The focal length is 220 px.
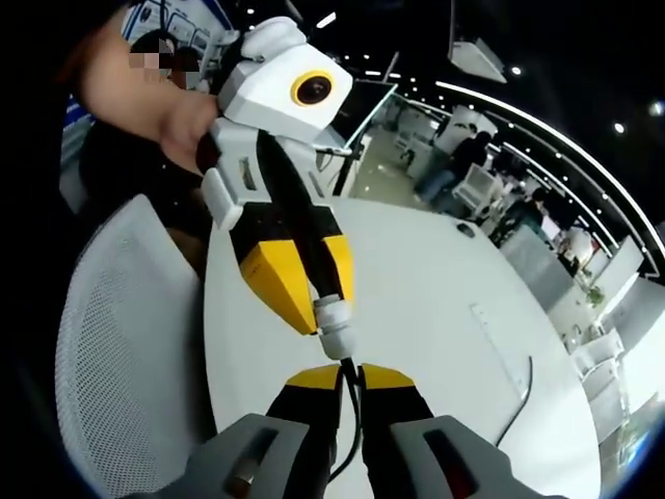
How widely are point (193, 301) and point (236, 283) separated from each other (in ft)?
0.258

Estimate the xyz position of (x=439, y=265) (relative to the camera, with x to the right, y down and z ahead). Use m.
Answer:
(0.271, 0.022, 0.575)

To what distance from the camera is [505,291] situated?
634 millimetres

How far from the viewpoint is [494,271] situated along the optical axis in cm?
70.4

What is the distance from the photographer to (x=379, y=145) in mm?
4352

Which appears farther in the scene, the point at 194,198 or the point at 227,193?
the point at 194,198

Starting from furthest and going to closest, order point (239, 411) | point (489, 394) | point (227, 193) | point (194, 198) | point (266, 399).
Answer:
point (194, 198), point (489, 394), point (266, 399), point (239, 411), point (227, 193)

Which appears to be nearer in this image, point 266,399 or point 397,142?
point 266,399

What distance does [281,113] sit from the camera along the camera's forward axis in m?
0.119

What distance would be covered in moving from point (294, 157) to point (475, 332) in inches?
20.06

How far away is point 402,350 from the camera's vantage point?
0.335 metres

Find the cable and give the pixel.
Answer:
(355, 417)

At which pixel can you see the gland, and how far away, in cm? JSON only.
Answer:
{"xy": [335, 323], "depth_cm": 10.6}

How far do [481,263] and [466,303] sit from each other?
1.016 feet

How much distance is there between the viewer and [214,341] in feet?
0.793

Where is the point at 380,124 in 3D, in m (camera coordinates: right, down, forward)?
(0.921, -3.189, 4.508)

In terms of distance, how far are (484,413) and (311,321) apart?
42.0 cm

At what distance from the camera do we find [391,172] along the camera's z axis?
3808 mm

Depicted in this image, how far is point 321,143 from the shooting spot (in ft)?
1.736
